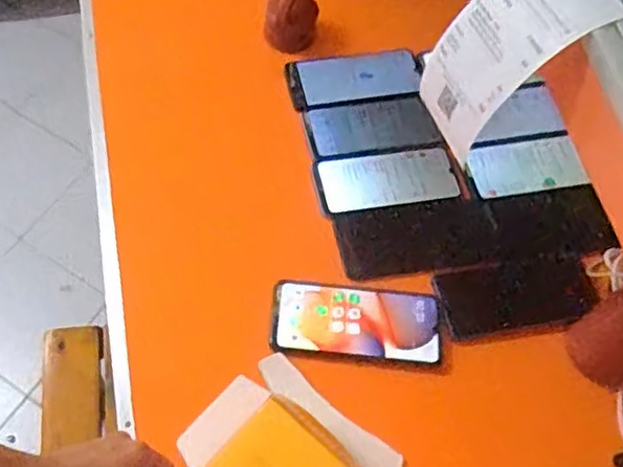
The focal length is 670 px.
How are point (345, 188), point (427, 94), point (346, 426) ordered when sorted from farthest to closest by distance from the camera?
point (345, 188), point (346, 426), point (427, 94)

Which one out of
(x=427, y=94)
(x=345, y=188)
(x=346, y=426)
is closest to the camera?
(x=427, y=94)

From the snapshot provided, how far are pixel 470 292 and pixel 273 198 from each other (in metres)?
0.43

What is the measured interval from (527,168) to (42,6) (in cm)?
156.9

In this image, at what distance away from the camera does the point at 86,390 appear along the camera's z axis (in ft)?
3.56

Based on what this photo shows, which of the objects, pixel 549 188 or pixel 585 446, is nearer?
pixel 585 446

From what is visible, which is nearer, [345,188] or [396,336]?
[396,336]

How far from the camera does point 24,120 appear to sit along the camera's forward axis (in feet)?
5.98

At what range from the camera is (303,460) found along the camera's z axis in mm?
522

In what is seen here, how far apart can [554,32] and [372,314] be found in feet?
1.07

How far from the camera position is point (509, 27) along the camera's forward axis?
1.564ft

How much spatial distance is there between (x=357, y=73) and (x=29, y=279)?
1.07 metres

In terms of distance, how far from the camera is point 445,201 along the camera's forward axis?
2.501ft

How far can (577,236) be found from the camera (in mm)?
780

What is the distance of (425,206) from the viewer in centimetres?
76.0

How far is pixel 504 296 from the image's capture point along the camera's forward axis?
0.81 m

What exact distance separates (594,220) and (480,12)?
370 mm

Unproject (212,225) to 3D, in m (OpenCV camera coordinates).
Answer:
(-0.176, -0.011, 1.146)

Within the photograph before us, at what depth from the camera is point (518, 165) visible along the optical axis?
31.03 inches

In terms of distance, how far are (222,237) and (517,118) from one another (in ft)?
1.73

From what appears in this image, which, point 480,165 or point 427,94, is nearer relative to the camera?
point 427,94

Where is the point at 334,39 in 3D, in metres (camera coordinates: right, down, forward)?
(0.026, -0.271, 0.979)

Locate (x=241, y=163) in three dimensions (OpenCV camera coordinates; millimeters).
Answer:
(-119, -110, 1095)
